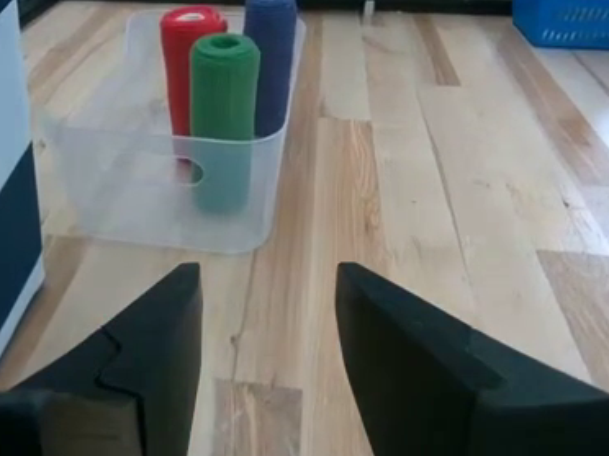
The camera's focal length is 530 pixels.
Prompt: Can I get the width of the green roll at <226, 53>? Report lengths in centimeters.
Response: around 3.7 centimeters

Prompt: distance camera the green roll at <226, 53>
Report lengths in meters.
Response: around 0.285 meters

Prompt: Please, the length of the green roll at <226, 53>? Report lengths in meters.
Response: around 0.101 meters

